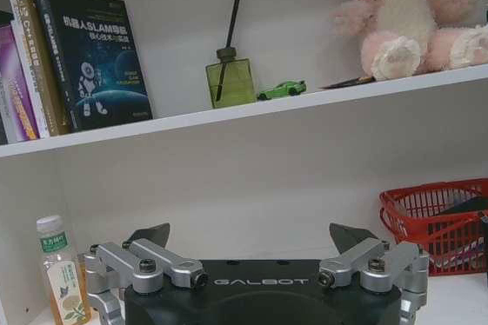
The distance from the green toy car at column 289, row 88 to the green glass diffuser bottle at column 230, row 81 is 214 mm.
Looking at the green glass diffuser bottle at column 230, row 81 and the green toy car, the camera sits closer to the green toy car.
